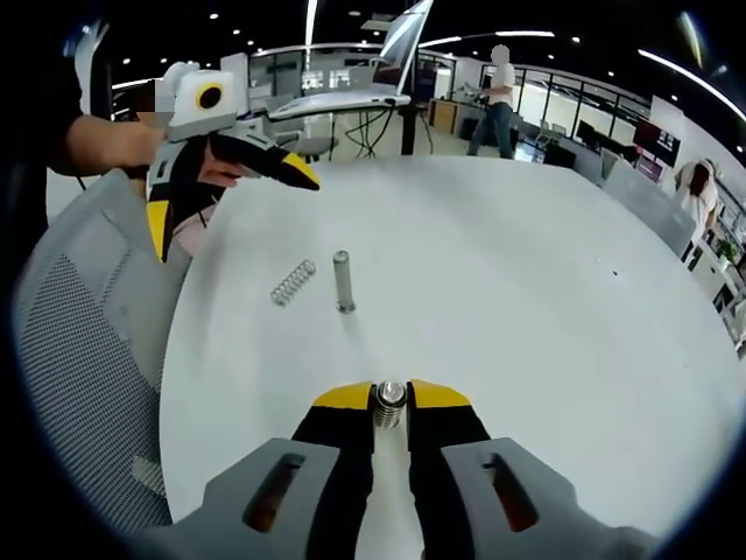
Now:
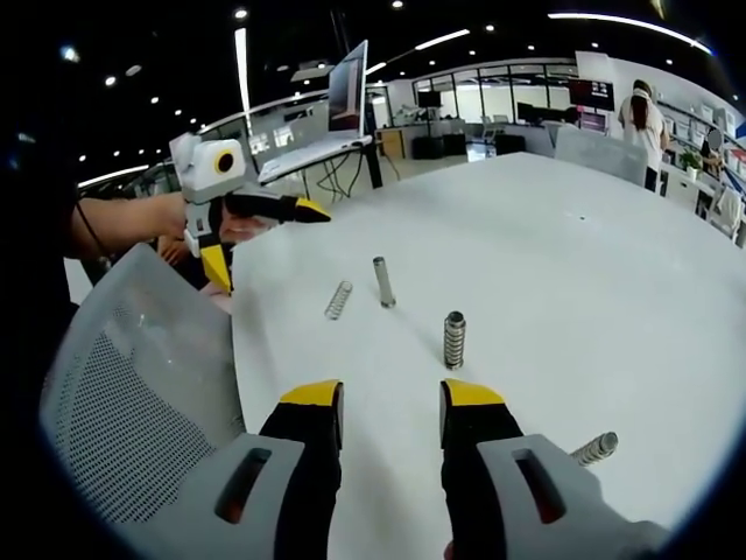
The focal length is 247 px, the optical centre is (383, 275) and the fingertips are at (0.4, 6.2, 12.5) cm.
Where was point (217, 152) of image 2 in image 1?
[203, 84]
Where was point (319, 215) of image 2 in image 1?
[307, 179]
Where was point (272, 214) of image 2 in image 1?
[256, 165]
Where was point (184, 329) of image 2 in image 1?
[135, 267]
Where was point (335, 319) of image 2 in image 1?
[281, 304]
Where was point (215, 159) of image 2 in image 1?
[198, 92]
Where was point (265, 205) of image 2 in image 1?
[251, 153]
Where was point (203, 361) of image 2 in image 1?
[151, 299]
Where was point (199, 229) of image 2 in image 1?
[159, 175]
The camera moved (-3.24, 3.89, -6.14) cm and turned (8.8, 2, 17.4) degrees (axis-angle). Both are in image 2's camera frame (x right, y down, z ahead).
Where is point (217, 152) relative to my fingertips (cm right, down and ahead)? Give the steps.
Same point in image 1: (203, 84)
Lens distortion: too large to triangulate
Estimated depth ≈ 18.3 cm
Right of the camera ≈ -16.7 cm
Down from the camera ≈ -12.4 cm
Offset = (right, down, depth) − fingertips = (-16.7, -12.4, 18.3) − (0.4, 6.2, 12.5) = (-17.1, -18.6, 5.8) cm
Would the fingertips close on that exact spot? no
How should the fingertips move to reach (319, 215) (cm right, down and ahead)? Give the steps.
Same point in image 1: (307, 179)
Lens distortion: too large to triangulate
Estimated depth ≈ 28.4 cm
Right of the camera ≈ -7.7 cm
Down from the camera ≈ -7.2 cm
Offset = (right, down, depth) − fingertips = (-7.7, -7.2, 28.4) − (0.4, 6.2, 12.5) = (-8.1, -13.4, 15.9) cm
Would the fingertips close on that exact spot? no
